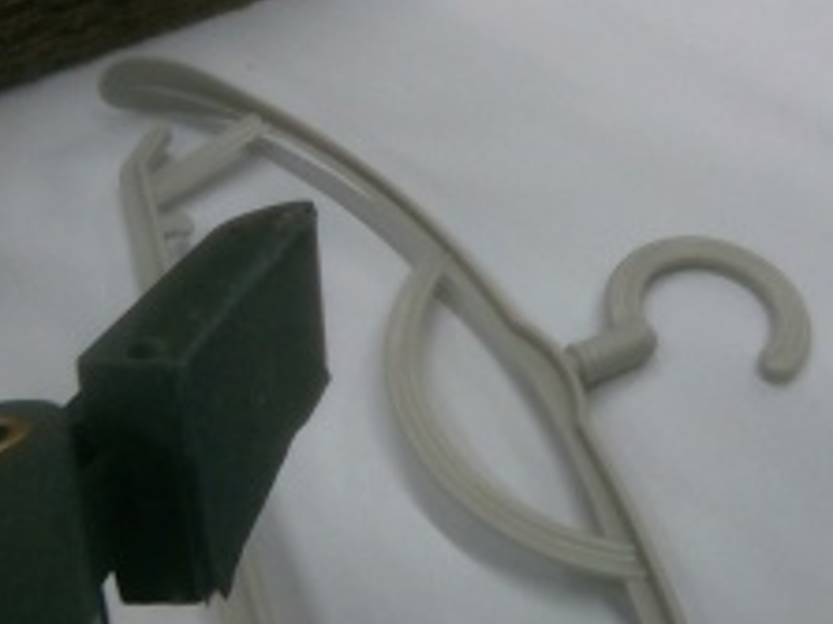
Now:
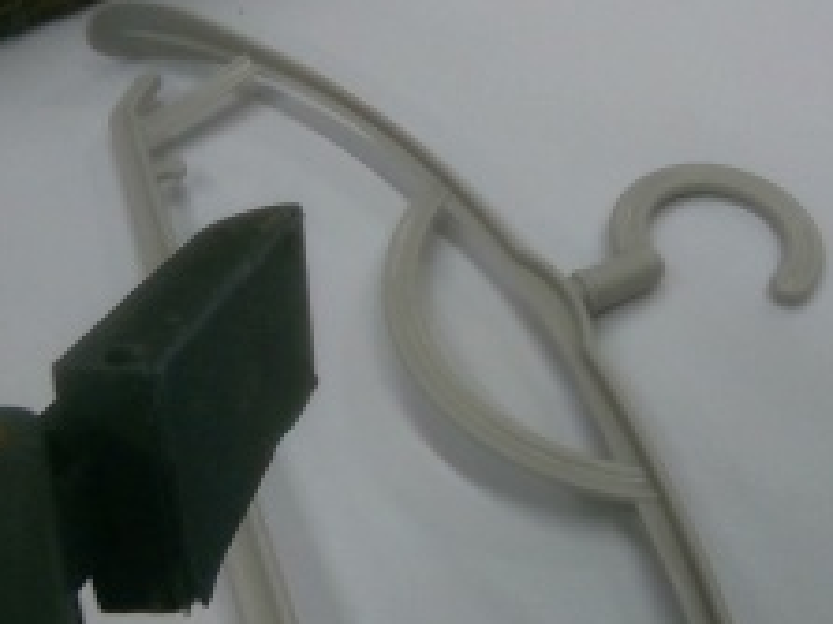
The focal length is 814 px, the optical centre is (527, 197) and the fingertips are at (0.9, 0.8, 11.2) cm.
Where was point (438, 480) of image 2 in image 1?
[434, 551]
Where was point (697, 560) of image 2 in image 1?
out of view
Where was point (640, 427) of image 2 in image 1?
[630, 504]
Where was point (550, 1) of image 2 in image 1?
[551, 66]
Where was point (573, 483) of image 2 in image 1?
[565, 560]
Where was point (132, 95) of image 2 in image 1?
[143, 149]
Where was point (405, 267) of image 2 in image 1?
[406, 334]
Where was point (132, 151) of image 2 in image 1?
[141, 206]
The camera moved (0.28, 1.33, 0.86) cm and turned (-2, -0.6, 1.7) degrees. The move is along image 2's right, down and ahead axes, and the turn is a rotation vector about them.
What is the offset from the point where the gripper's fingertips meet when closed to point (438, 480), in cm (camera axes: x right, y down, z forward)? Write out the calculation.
Same point in image 1: (434, 551)
Lens distortion: small
With the camera's turn undone = (434, 551) rotated by (2, 0.6, -1.7) degrees = (454, 520)
Parallax in y = 520 - 480 = 40 px
Pixels from centre = 520 - 197 = 323 px
Depth = (focal length · move down - pixels from centre · move ahead) / parallax = (814 · 1.33 - 323 · 0.86) / 40 = (1082.62 - 277.78) / 40 = 804.84 / 40 = 20.1 cm
Right of the camera = (x - centre x) · depth / focal length = (438 - 527) · 20.1 / 814 = -2.2 cm
Down from the camera = (y - centre y) · depth / focal length = (480 - 197) · 20.1 / 814 = 7.0 cm
From the fingertips = (right, down, depth) - fingertips = (-2.2, 7.0, 20.1) - (0.9, 0.8, 11.2) = (-3.1, 6.2, 8.9) cm
Between the fingers? no
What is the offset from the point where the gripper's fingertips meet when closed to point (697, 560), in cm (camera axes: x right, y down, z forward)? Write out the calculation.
Same point in image 1: out of view, so can't triangulate
Estimated depth ≈ 17.7 cm
Right of the camera = (x - centre x) · depth / focal length = (697 - 527) · 17.7 / 814 = 3.7 cm
Down from the camera = (y - centre y) · depth / focal length = (560 - 197) · 17.7 / 814 = 7.9 cm
From the fingertips = (right, down, depth) - fingertips = (3.7, 7.9, 17.7) - (0.9, 0.8, 11.2) = (2.8, 7.1, 6.5) cm
Between the fingers? no
